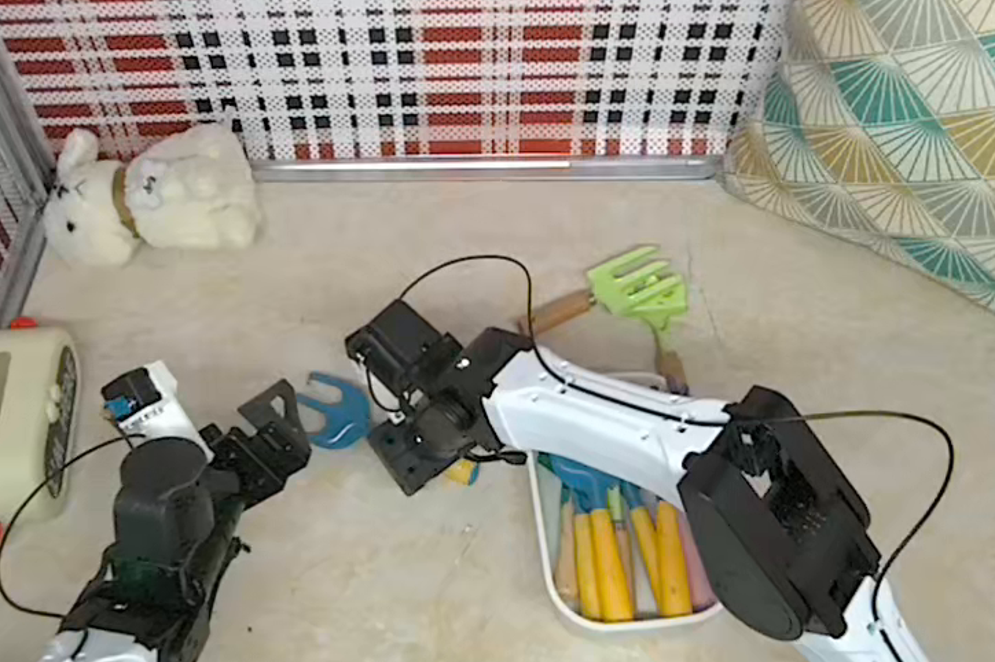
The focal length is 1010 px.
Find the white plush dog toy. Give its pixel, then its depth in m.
(197, 187), 1.067 m
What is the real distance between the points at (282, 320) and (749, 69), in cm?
62.1
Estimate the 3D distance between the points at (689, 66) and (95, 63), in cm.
69.9
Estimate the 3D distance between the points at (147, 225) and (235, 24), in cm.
24.9
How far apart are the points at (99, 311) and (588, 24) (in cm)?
63.1
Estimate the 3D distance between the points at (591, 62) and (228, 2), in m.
0.422
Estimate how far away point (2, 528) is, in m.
0.907
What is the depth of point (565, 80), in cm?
121.7
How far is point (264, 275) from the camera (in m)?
1.151
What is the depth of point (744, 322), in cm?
109.4
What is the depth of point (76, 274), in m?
1.125
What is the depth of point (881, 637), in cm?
61.2
